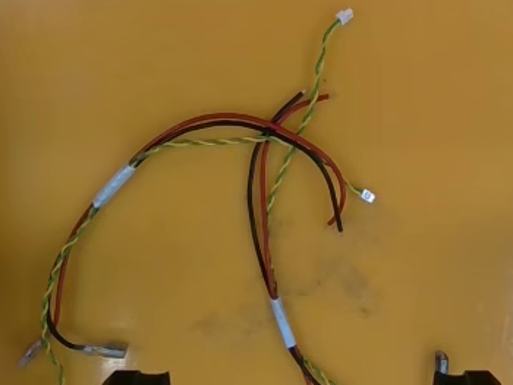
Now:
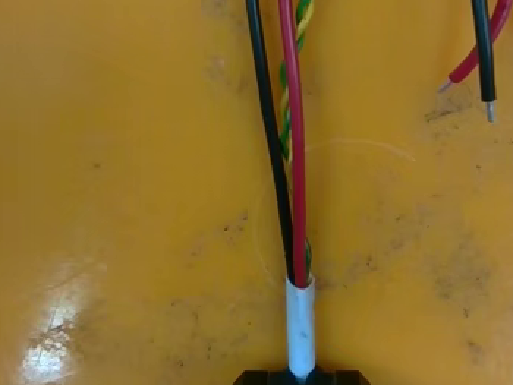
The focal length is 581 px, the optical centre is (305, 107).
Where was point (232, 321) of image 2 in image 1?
[269, 313]
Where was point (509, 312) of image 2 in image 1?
[375, 295]
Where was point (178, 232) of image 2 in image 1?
[244, 282]
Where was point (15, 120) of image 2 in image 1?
[177, 250]
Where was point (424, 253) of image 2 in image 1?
[339, 277]
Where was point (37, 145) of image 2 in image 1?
[186, 258]
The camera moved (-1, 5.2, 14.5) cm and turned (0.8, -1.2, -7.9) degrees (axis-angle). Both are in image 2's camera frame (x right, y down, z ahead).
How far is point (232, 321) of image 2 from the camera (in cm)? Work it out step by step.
In image 1: (269, 313)
Lens distortion: small
With the camera's turn undone = (269, 313) rotated by (-0.8, 1.2, 7.9) degrees = (252, 316)
Disparity in x = 252 - 232 = 20 px
Pixels from centre = 252 - 305 = -53 px
Depth = (focal length * move right - pixels from centre * move ahead) / disparity = (581 * (-1) - (-53) * 14.5) / 20 = (-581 - (-768.5)) / 20 = 187.5 / 20 = 9.4 cm
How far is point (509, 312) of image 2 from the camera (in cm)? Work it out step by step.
In image 1: (375, 295)
Lens distortion: small
With the camera's turn undone = (375, 295) rotated by (-0.8, 1.2, 7.9) degrees = (360, 313)
Disparity in x = 360 - 509 = -149 px
Pixels from centre = 360 - 305 = 55 px
Depth = (focal length * move right - pixels from centre * move ahead) / disparity = (581 * (-1) - 55 * 14.5) / (-149) = (-581 - 797.5) / (-149) = -1378.5 / (-149) = 9.3 cm
